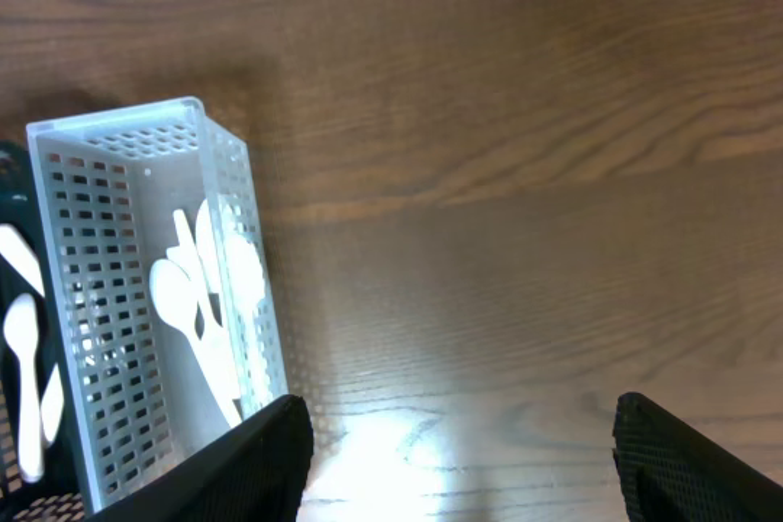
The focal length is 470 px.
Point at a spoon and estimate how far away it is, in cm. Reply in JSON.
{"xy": [21, 331], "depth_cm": 39.4}
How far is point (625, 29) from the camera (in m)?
0.397
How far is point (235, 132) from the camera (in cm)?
40.5
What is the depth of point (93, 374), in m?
0.338
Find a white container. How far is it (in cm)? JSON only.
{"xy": [131, 164], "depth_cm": 39.7}
